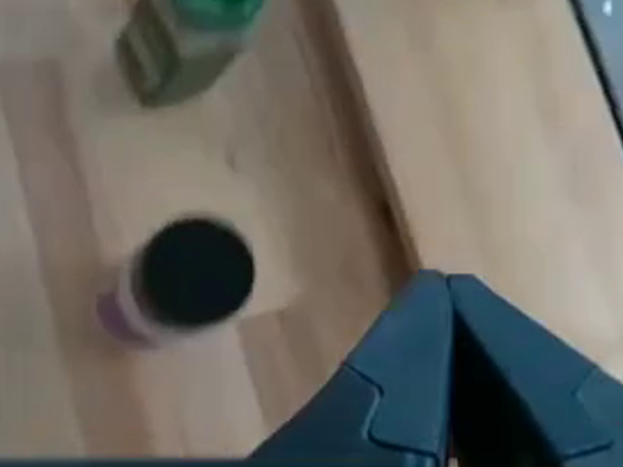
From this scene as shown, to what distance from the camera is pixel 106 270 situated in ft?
1.27

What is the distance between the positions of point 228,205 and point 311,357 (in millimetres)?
96

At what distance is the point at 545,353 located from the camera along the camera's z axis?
0.250ft

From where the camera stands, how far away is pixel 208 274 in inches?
11.47

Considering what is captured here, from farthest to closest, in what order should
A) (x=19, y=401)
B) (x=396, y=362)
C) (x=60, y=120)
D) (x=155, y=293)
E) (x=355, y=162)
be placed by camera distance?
(x=355, y=162)
(x=60, y=120)
(x=19, y=401)
(x=155, y=293)
(x=396, y=362)

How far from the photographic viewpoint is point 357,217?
0.46m

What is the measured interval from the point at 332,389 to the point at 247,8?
0.922 ft

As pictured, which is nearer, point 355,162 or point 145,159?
point 145,159

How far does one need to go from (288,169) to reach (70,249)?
0.13 metres

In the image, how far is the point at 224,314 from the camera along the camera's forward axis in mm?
290

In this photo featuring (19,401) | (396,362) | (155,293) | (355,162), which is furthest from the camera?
(355,162)

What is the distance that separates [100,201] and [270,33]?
149mm

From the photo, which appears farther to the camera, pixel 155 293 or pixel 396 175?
pixel 396 175

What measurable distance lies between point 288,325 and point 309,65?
0.529 feet

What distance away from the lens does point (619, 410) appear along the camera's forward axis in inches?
2.53

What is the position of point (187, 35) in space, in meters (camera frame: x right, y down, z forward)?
(-0.055, -0.089, 0.335)

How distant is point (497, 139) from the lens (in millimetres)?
458

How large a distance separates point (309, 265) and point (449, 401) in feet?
1.18

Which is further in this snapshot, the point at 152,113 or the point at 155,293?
the point at 152,113

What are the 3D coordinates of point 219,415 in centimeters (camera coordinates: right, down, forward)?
(-4.6, 9.2, 39.6)

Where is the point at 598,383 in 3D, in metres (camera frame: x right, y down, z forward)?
(0.027, 0.014, 0.070)

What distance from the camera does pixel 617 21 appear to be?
6.150 ft

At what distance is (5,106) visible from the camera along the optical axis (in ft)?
1.25
